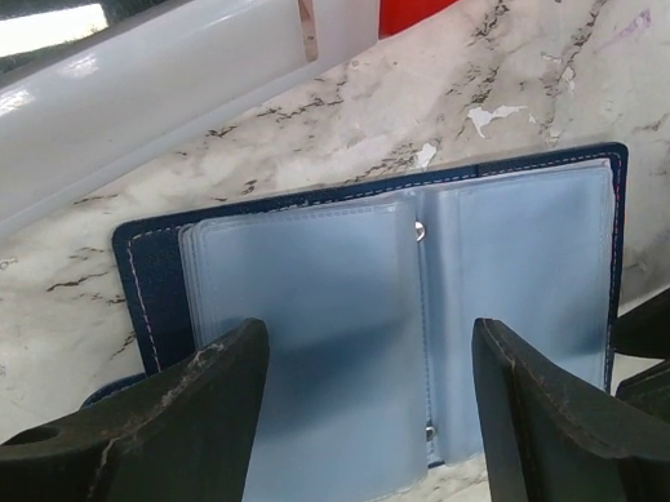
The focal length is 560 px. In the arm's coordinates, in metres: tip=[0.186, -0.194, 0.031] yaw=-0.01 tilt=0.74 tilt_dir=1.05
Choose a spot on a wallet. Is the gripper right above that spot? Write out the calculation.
Wallet: at (368, 266)
Going straight down, the gripper lands at: (355, 316)
Gap right in the picture ≈ 0.004 m
Gap up in the picture ≈ 0.014 m
Picture right, in the arm's axes = (cos(yaw), sin(yaw)) = (cos(-0.01), sin(-0.01)) = (1.000, -0.010)
Picture up, in the arm's axes = (-sin(yaw), cos(yaw)) = (0.010, 1.000)
Move = gap right × picture right + gap up × picture up = 0.004 × (1.000, -0.010) + 0.014 × (0.010, 1.000) = (0.004, 0.014) m
Goal = tip + move = (0.186, -0.194) + (0.004, 0.014) = (0.190, -0.180) m
Distance to move = √(0.004² + 0.014²) = 0.015 m
Lined up (within 0.02 m)? 0.015 < 0.02, so yes
